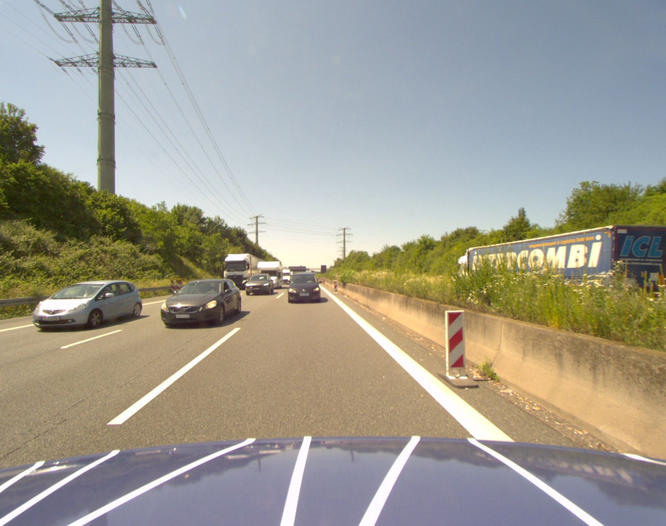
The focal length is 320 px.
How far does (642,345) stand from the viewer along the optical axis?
345 centimetres

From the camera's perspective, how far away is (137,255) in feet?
105

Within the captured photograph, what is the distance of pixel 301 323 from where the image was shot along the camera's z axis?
1053cm

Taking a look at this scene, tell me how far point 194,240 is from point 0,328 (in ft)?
144

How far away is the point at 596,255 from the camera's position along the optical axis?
56.8 ft

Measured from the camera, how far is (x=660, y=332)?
121 inches

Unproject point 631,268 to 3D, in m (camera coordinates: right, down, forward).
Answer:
(13.27, 0.28, 15.55)

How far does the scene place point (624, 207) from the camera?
3330 cm

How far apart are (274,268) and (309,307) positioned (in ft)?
65.5

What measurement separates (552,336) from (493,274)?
2.48m

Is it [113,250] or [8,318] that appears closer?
[8,318]

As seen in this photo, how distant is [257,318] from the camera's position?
1191cm

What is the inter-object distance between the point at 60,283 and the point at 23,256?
3023 mm

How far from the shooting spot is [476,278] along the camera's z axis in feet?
21.3

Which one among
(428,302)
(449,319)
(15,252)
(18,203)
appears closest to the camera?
(449,319)

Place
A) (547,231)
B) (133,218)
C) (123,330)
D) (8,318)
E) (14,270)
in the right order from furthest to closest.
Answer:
(547,231) > (133,218) > (14,270) > (8,318) > (123,330)

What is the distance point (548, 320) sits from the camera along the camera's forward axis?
173 inches

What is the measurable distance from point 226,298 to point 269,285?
1380 cm

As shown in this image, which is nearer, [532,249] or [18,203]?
[532,249]

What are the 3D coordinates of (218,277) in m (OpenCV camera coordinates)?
(-19.80, 2.51, 52.79)

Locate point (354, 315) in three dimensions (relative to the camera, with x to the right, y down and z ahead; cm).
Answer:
(73, 202, 1216)

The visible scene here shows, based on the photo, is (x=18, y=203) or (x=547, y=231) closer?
(x=18, y=203)

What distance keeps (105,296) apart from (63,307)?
2.66 meters
